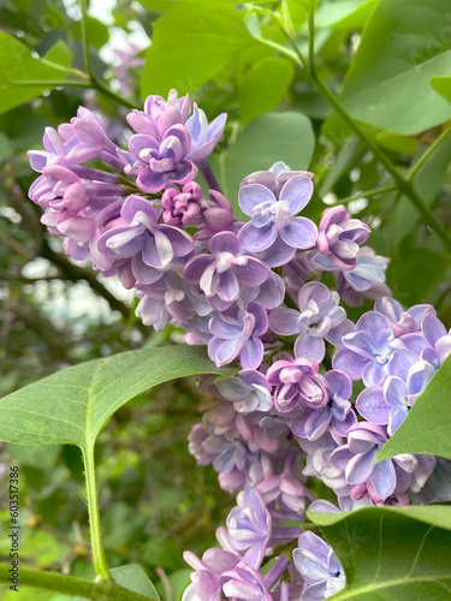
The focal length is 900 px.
Question: The purple lilac floret at <277, 218> closer than 9 cm to the lens? Return a boolean.
Answer: false

Question: Tell me the distance from the viewpoint to pixel <249, 239>. (in cm) Just the number.
Answer: 21.7

Question: camera to pixel <358, 432> distance pls
(in cm) Just the number.
Answer: 20.3

Question: Of the two, the green leaf at <263, 150> and pixel <30, 422>, which is closest to the camera?
Answer: pixel <30, 422>

Question: What's the spatial distance between the purple lilac floret at <277, 218> and pixel <193, 137>, in cm? Just the number.
Answer: 3.0

Question: Please report the distance between the lens and pixel <193, 137>. (in cm) Just the number.
Answer: 22.3

Question: How distant is the green leaf at <263, 150> from pixel <249, 239>, in cm? Just the number.
Answer: 7.0

Question: Say how far pixel <30, 422> is from pixel <358, 432>. (in cm) Just the number.
Answer: 8.2

